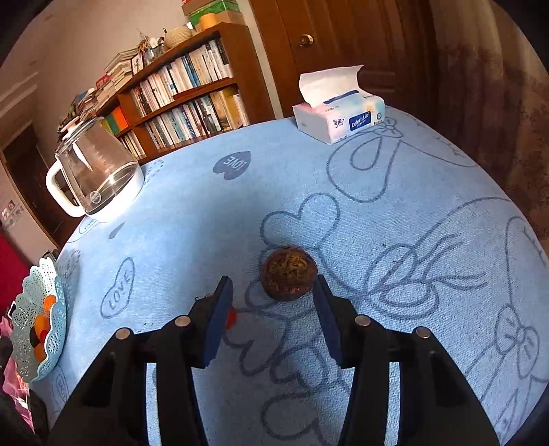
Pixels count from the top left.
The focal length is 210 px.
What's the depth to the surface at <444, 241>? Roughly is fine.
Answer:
14 centimeters
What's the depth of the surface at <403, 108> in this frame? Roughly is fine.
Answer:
76 centimeters
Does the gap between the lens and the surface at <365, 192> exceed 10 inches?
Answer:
no
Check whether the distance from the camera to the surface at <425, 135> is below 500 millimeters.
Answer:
yes
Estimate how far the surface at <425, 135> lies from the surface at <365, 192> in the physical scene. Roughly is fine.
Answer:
19 centimeters
